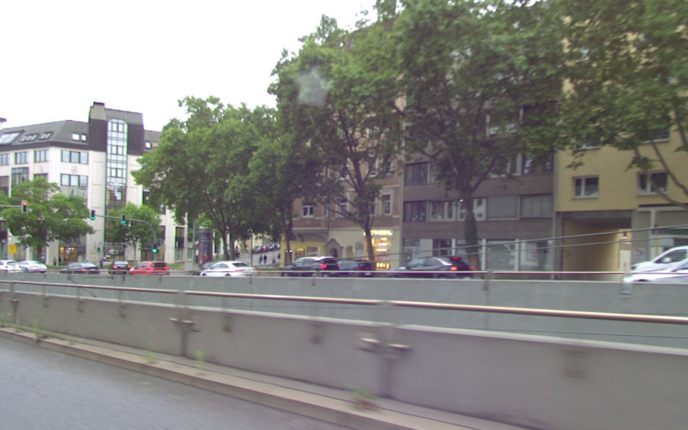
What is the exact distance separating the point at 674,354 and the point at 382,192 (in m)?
34.2

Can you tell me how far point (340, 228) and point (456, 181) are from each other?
18913 mm

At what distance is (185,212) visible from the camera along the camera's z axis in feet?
172

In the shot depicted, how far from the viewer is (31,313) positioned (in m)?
10.6

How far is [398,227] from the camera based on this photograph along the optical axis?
142ft

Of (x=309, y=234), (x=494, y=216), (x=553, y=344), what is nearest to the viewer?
(x=553, y=344)

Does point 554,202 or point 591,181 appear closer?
point 554,202

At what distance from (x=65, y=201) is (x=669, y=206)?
69930mm

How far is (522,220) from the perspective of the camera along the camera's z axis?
36.0 metres

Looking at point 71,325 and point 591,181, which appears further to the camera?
point 591,181

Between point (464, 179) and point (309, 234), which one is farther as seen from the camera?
point (309, 234)

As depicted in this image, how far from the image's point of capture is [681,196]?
95.9 ft

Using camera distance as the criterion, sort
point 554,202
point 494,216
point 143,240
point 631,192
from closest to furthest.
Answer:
point 631,192 → point 554,202 → point 494,216 → point 143,240

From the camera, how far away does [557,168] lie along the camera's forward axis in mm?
34253

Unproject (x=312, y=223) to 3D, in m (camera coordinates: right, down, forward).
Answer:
(-2.93, 0.81, 49.17)

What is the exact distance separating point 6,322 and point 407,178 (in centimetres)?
2787

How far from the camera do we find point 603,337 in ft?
39.2

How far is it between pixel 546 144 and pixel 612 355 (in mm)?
14918

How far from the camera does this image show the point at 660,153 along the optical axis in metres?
30.2

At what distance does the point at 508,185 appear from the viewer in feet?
121

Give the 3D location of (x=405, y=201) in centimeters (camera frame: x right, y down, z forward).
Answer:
(504, -103, 4302)

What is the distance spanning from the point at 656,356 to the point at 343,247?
37.0m

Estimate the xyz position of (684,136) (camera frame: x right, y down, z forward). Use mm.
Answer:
(15581, -3459, 24054)
